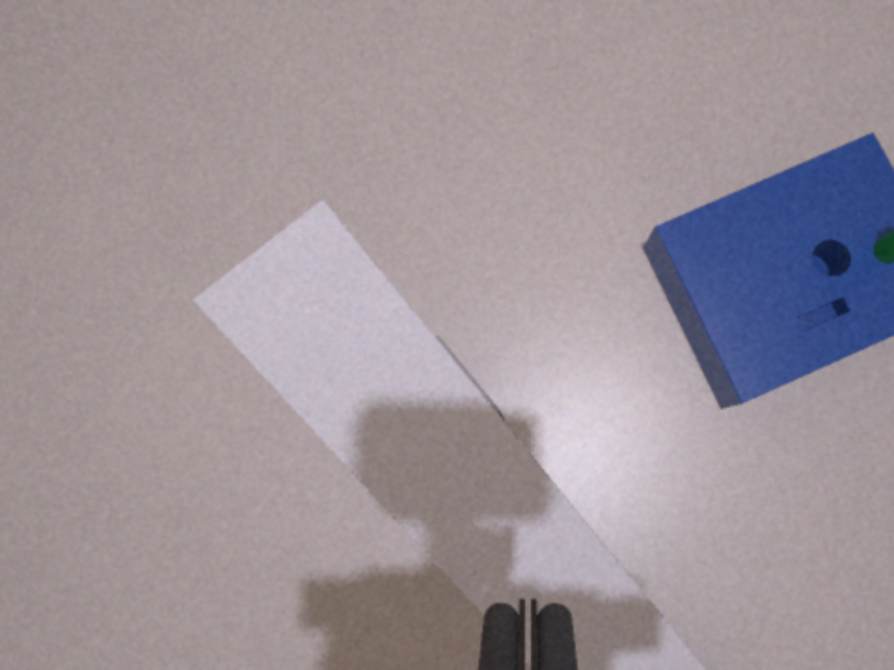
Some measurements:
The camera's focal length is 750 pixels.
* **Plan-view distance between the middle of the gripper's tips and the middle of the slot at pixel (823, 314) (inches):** 5.5
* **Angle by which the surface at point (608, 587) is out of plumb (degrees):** 65
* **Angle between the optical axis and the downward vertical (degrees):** 11
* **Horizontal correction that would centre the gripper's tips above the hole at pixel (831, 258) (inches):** 6.2
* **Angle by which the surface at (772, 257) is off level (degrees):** 0
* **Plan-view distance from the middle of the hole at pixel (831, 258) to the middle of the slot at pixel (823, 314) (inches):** 0.9
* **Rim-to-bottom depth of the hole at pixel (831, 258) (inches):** 0.9
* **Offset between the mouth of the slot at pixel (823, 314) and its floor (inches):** 0.5
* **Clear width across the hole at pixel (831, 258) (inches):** 0.6
